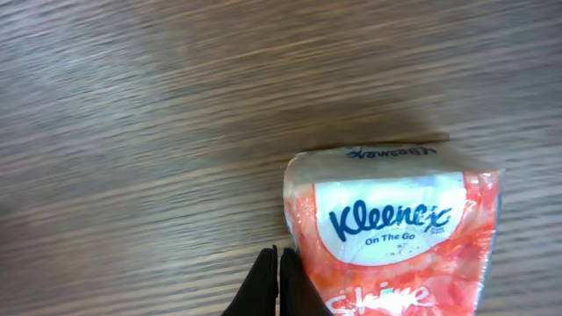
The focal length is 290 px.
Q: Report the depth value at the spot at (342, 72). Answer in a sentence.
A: From where the picture was taken, the spot at (342, 72) is about 8.5 cm away.
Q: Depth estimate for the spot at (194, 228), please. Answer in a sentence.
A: The estimated depth of the spot at (194, 228) from the camera is 10.8 cm.
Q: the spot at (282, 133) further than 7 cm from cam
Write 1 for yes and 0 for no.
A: 1
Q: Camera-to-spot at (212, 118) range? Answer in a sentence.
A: From the lens, the spot at (212, 118) is about 9.2 cm away.
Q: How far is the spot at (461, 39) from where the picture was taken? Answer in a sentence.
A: In this image, the depth of the spot at (461, 39) is roughly 8.0 cm.
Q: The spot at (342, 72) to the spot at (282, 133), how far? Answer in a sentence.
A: Taking depth into account, the spot at (342, 72) and the spot at (282, 133) are 2.6 cm apart.
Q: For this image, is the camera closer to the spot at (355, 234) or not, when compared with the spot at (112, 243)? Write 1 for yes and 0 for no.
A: 1
